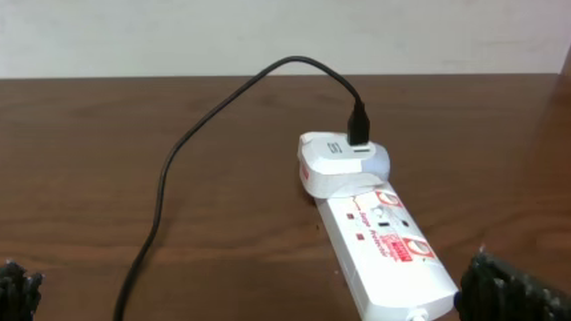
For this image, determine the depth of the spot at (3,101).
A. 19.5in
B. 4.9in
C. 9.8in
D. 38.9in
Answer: A
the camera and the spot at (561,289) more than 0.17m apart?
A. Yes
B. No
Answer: A
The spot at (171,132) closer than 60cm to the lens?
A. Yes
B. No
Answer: A
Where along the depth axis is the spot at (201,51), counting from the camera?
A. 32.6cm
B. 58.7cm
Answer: B
